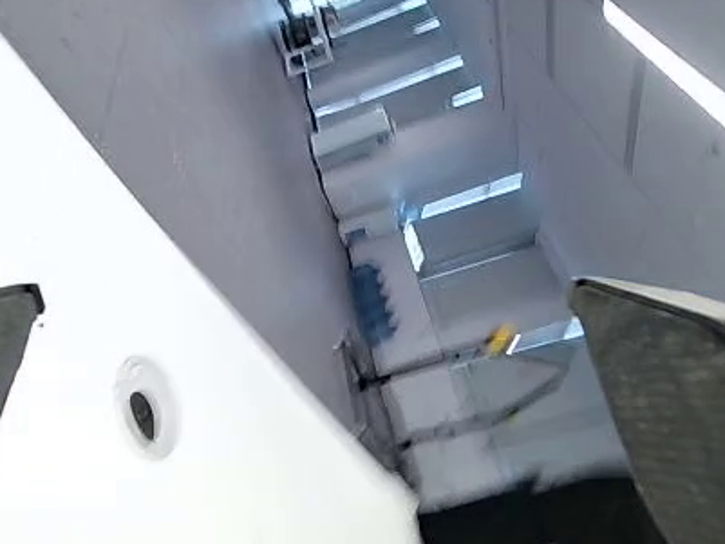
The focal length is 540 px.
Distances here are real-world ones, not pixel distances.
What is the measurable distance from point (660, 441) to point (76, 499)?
20.6 centimetres

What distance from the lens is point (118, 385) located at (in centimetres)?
24.9

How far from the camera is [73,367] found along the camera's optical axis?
0.227m

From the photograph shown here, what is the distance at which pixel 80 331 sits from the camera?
23.9 centimetres

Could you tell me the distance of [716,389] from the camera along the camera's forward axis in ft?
0.204

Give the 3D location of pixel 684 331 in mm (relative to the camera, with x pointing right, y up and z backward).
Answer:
(39, -7, -67)

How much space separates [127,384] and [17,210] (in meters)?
0.091

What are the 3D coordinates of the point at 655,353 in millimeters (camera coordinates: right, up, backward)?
(39, -11, -73)

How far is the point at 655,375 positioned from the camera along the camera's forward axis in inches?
2.91

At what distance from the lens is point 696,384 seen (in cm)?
6.5

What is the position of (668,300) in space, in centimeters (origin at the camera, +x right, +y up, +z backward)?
(3.9, -0.4, -7.2)

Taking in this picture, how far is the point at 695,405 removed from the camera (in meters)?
0.066

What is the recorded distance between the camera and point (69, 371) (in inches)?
8.80

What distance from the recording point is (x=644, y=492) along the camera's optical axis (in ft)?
0.263
